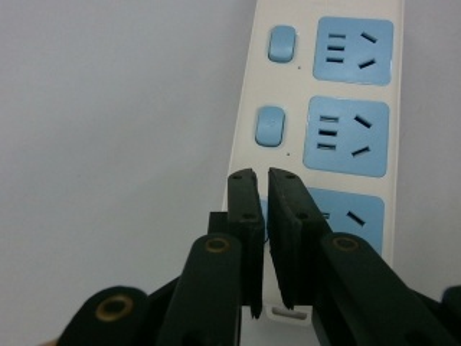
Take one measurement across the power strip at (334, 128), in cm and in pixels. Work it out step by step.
Physical size: about 6.9 cm
Edges: (237, 124), (398, 132)
Size in the image = sqrt((398 - 237)^2 + (132 - 124)^2) = 161 px
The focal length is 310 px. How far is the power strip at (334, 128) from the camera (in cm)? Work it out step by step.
Depth = focal length * physical size / size in the image = 310 * 6.9 / 161 = 13.3 cm
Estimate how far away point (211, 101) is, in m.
0.180
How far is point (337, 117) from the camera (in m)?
0.137
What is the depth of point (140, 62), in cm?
19.2
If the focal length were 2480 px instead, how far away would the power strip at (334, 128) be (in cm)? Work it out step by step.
Depth = focal length * physical size / size in the image = 2480 * 6.9 / 161 = 106.3 cm
